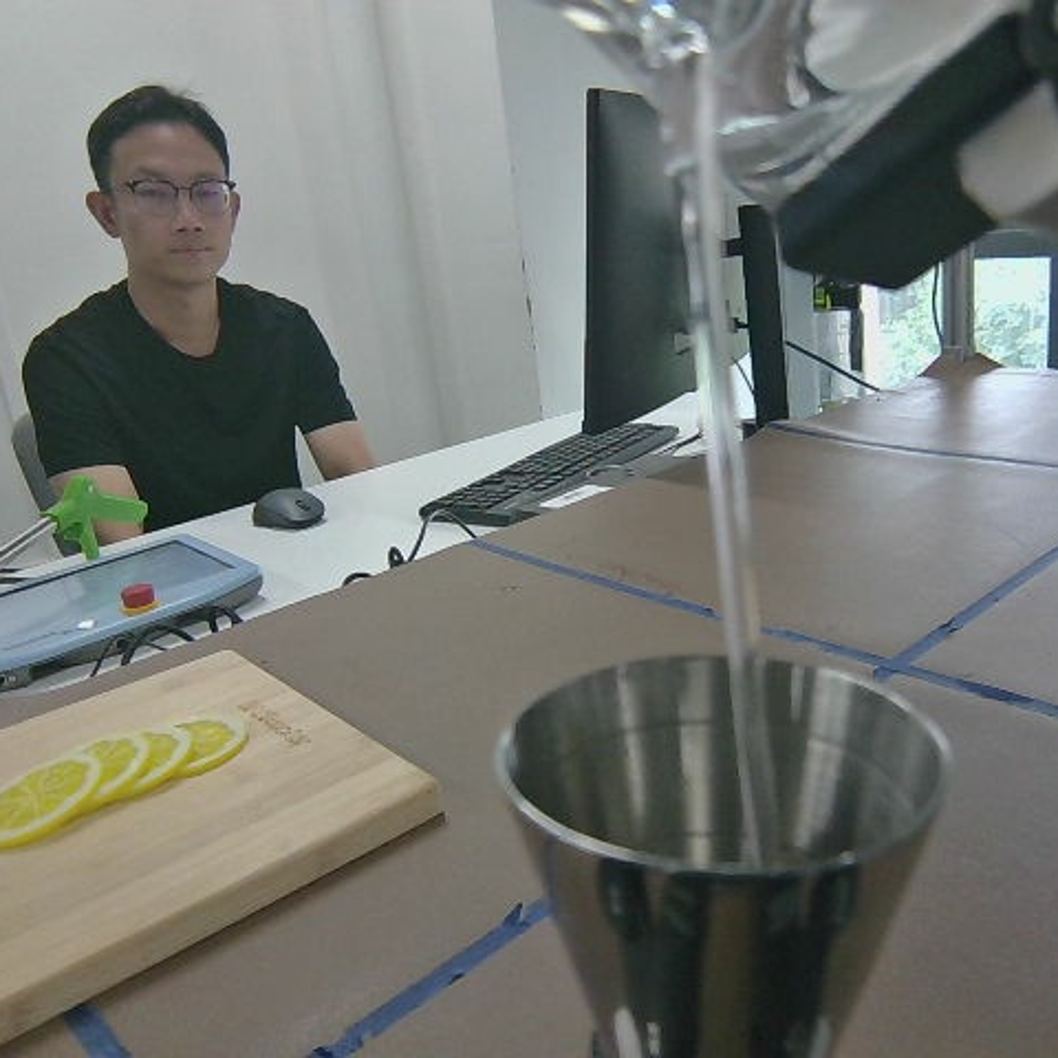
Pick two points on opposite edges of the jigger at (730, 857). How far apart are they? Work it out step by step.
Physical span: about 4.1 cm
Endpoints: (532, 857), (915, 857)
Span in pixels = 915 - 532 = 383 px
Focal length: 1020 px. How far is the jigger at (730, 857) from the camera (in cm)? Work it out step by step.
Depth = focal length * physical span / span in pixels = 1020 * 4.1 / 383 = 10.9 cm
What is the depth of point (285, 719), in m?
0.530
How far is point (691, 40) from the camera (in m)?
0.106
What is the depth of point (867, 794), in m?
0.128
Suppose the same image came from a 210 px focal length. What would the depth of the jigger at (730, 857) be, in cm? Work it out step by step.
Depth = focal length * physical span / span in pixels = 210 * 4.1 / 383 = 2.2 cm
